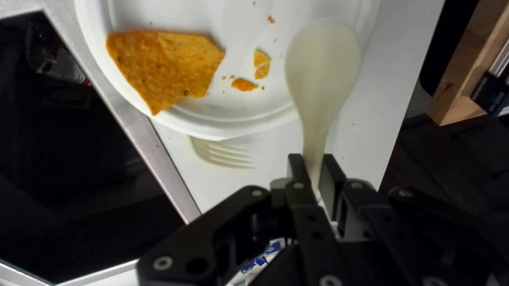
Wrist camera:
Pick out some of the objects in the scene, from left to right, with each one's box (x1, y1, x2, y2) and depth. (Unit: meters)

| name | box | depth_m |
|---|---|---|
| clear plastic bag | [25, 19, 91, 86] | 0.356 |
| white plate | [75, 0, 380, 141] | 0.160 |
| orange tortilla chip | [106, 31, 225, 115] | 0.158 |
| white plastic fork | [190, 136, 253, 169] | 0.225 |
| orange tortilla chip | [231, 78, 258, 91] | 0.184 |
| orange tortilla chip | [253, 50, 270, 68] | 0.175 |
| orange tortilla chip | [255, 62, 270, 80] | 0.182 |
| wooden drawer | [427, 0, 509, 126] | 0.283 |

